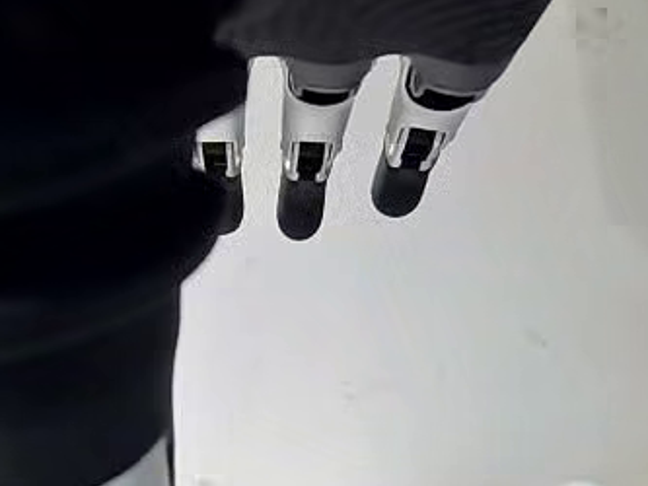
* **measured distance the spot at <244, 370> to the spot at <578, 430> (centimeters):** 36
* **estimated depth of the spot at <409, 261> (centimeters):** 61
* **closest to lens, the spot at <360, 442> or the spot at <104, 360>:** spot at <104, 360>
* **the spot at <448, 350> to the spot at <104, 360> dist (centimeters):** 60
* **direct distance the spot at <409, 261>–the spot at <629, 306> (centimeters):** 24
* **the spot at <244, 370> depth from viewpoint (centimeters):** 59
